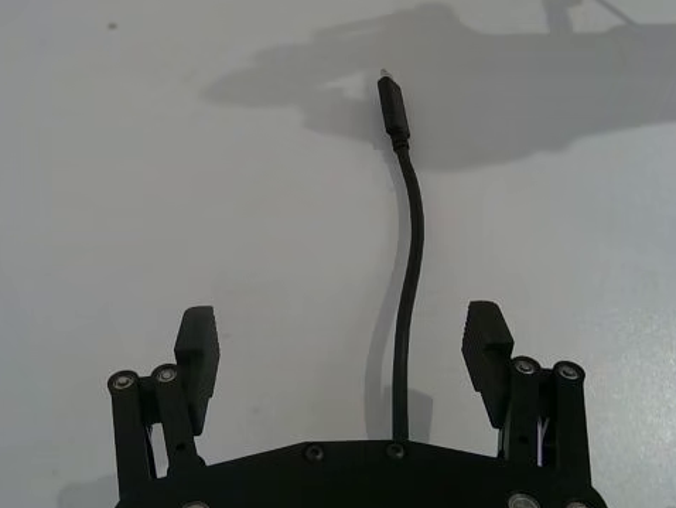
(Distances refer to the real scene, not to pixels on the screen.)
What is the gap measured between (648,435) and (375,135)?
0.582 ft

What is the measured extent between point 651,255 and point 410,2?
20.7cm

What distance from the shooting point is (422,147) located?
0.906ft

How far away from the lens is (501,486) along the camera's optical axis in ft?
0.332

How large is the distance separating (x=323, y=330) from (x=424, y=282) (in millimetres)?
47

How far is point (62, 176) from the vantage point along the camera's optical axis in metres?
0.254

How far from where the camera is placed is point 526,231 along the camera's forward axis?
0.819 ft

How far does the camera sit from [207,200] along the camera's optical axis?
9.85 inches

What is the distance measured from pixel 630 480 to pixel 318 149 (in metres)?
0.190

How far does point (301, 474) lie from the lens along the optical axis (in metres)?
0.103

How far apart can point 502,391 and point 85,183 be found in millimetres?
203

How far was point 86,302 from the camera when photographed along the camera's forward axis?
0.219 meters

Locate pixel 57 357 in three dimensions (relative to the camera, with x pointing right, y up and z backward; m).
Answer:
(-0.107, -0.039, -0.206)

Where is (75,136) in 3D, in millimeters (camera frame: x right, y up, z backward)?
(-128, 57, -271)

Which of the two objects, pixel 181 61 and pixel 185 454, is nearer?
pixel 185 454

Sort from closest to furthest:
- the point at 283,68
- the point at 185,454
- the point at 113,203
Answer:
1. the point at 185,454
2. the point at 113,203
3. the point at 283,68

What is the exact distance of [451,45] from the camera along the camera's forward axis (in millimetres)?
321

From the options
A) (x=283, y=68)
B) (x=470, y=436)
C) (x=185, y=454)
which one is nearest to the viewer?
(x=185, y=454)

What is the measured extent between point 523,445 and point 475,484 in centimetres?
2.9

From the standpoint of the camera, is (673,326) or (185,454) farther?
(673,326)

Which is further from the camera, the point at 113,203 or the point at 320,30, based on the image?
the point at 320,30

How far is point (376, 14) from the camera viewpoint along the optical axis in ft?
1.127

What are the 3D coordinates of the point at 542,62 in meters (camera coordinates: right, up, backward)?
(0.112, 0.104, -0.313)
